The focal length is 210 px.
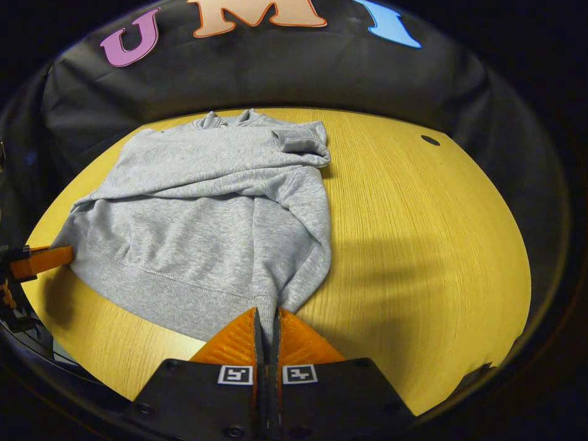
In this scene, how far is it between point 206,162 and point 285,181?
0.390 ft

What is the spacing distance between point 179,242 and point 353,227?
18.6 centimetres

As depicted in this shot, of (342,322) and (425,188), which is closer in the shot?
(342,322)

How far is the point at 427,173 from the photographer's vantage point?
289 mm

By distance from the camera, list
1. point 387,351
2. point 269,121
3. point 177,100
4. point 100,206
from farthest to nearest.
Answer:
point 177,100 → point 269,121 → point 100,206 → point 387,351

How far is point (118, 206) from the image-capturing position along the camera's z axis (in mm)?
218

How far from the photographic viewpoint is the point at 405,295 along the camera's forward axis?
0.155 meters

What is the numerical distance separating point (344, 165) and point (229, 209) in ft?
0.608

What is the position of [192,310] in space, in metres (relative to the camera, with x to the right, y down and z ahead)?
(-0.085, 0.089, 0.140)

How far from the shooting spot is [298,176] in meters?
0.225

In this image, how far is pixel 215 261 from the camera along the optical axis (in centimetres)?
17.6

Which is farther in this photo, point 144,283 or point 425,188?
point 425,188

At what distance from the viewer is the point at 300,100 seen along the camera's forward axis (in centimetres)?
48.3

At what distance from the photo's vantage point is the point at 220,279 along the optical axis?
0.163 metres

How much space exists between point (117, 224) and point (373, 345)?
0.338 meters

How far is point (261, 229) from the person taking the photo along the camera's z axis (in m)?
0.189

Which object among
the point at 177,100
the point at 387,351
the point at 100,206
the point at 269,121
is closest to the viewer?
the point at 387,351

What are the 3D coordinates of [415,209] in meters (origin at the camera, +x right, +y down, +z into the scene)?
(0.162, -0.018, 0.229)

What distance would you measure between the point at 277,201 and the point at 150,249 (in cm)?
15.7

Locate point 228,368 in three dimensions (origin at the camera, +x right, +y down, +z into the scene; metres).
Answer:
(-0.025, 0.071, 0.058)

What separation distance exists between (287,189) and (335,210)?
0.061 m

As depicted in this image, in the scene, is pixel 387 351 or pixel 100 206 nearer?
pixel 387 351

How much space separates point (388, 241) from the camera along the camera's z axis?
197 mm
